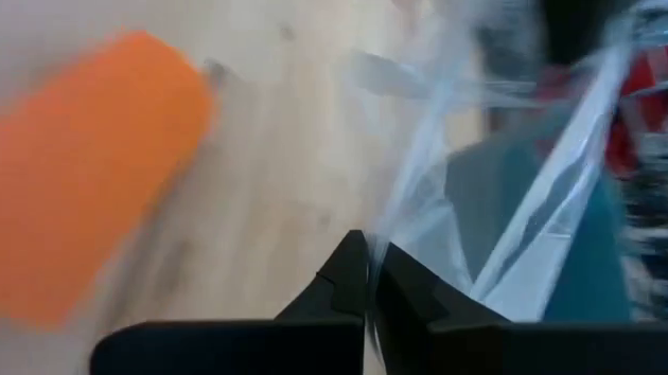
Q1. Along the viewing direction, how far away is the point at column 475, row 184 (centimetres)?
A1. 27.2 cm

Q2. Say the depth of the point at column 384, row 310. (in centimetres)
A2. 8.2 cm

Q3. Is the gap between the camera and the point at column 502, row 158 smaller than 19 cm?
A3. nope

